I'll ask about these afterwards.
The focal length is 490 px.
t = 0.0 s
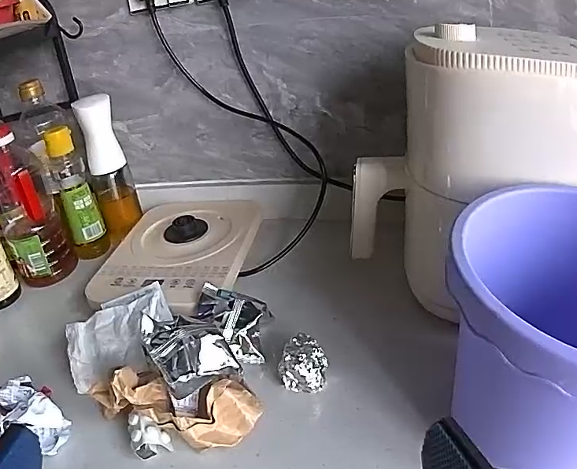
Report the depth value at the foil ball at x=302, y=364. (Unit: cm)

approx. 38 cm

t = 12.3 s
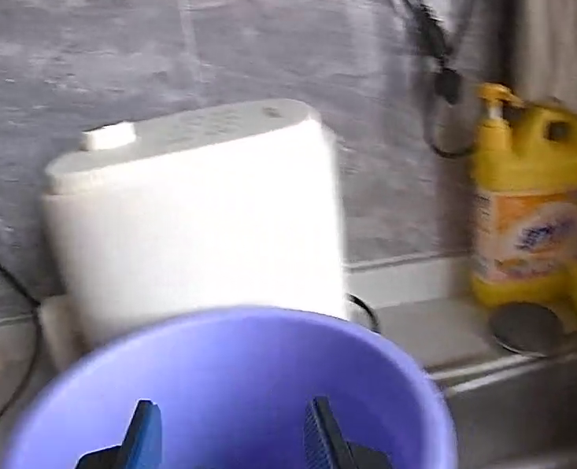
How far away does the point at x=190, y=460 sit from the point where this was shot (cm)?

approx. 28 cm

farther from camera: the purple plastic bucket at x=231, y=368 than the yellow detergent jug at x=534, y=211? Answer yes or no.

no

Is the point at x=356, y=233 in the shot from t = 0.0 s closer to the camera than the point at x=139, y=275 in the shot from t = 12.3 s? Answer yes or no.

no

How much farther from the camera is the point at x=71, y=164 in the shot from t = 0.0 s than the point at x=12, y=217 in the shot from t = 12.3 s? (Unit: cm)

9 cm

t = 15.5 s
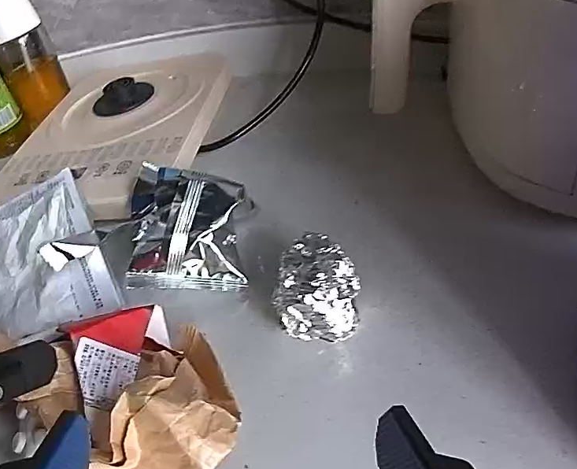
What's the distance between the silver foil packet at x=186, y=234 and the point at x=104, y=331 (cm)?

approx. 7 cm

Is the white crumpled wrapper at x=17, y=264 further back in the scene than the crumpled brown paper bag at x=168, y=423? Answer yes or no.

yes

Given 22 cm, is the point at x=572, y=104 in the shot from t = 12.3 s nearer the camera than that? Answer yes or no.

no

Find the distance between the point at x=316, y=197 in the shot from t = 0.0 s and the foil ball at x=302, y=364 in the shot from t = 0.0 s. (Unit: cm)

approx. 31 cm

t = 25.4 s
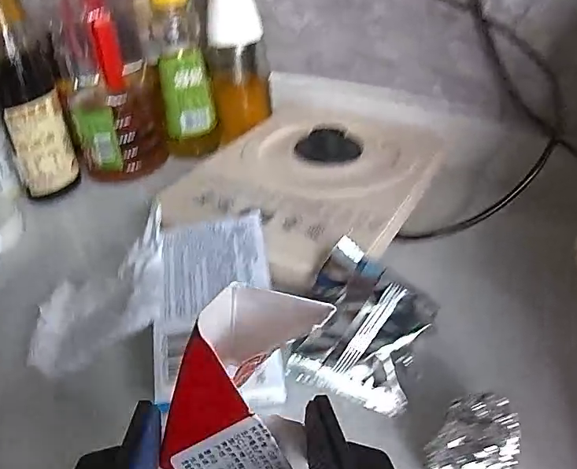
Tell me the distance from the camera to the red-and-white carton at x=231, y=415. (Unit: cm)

approx. 11 cm

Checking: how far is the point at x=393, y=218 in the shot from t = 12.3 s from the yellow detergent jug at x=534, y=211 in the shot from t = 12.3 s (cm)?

approx. 16 cm

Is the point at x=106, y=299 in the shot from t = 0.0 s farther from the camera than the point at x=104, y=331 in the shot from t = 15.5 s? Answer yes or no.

yes

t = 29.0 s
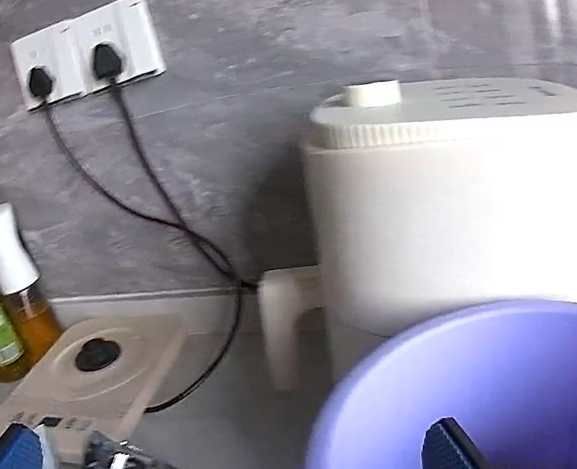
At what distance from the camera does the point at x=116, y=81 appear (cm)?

approx. 46 cm

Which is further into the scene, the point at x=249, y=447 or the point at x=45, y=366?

the point at x=45, y=366

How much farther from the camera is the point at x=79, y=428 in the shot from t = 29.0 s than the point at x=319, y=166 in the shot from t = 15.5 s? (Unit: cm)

6 cm

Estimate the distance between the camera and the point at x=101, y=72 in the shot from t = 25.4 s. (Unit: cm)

approx. 38 cm

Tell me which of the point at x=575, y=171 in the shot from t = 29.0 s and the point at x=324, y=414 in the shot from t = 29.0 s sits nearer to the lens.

the point at x=324, y=414 in the shot from t = 29.0 s

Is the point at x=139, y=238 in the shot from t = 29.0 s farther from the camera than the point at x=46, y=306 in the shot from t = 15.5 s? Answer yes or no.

yes

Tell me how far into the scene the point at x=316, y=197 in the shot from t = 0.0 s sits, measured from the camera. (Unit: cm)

approx. 64 cm

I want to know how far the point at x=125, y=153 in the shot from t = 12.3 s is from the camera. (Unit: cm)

approx. 28 cm

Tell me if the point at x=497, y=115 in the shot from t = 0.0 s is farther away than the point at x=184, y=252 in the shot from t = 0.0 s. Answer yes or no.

no

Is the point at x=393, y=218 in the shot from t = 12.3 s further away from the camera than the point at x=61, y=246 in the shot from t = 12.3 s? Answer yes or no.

yes

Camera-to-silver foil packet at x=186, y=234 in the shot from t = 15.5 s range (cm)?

approx. 25 cm

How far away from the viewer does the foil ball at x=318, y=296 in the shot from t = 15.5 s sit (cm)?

approx. 20 cm

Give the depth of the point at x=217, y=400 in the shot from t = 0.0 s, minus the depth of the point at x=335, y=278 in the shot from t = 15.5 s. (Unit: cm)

14 cm

